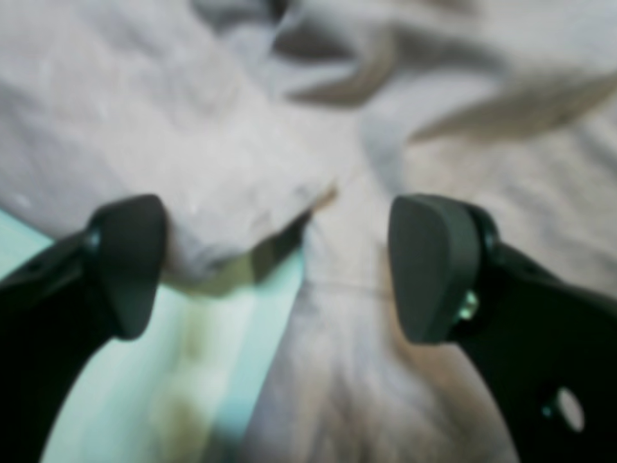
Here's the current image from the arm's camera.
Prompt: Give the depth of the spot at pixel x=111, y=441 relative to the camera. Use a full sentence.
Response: In camera coordinates, the spot at pixel x=111, y=441 has a depth of 16.1 centimetres.

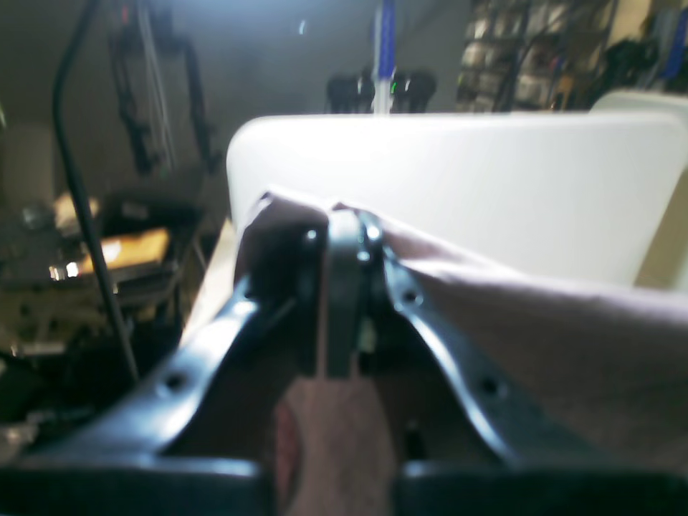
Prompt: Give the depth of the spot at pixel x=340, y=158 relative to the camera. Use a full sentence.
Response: In camera coordinates, the spot at pixel x=340, y=158 has a depth of 59.8 centimetres.

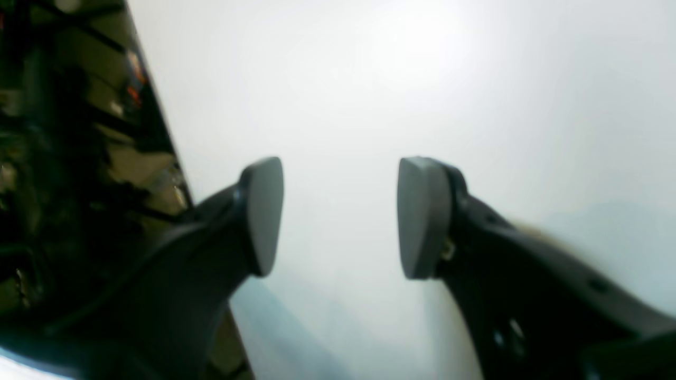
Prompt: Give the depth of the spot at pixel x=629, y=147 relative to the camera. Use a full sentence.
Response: In camera coordinates, the spot at pixel x=629, y=147 has a depth of 13.0 centimetres.

